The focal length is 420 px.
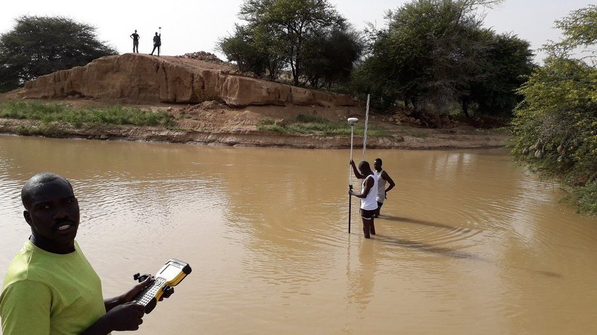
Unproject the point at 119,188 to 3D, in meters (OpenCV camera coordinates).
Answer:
(-4.69, 0.56, 10.93)

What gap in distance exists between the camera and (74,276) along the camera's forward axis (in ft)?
6.02

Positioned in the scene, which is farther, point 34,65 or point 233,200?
point 34,65

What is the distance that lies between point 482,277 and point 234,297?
3406mm

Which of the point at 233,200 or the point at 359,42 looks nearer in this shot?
the point at 233,200

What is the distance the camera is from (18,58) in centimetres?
3303

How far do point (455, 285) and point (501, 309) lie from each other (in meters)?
0.71

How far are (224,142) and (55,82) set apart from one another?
16393 millimetres

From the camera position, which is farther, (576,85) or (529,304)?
(576,85)

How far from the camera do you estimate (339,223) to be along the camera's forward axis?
818 centimetres

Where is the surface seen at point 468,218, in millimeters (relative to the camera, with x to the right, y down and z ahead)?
(3610, 1077, 8859)

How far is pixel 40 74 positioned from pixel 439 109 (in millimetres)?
31005

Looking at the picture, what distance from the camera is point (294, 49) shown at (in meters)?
28.1

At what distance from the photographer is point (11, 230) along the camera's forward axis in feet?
24.2

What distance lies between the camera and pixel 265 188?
11.5 meters

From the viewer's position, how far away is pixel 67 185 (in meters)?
1.93

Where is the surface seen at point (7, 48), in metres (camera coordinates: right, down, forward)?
(-23.35, -9.56, 33.53)

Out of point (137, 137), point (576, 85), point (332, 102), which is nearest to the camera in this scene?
point (576, 85)

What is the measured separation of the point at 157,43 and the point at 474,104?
24.5 metres

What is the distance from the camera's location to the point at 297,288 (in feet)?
17.4

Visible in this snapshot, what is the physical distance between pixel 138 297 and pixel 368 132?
21718mm

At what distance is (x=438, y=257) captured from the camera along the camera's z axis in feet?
21.4

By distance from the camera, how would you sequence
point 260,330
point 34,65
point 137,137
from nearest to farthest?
point 260,330 → point 137,137 → point 34,65
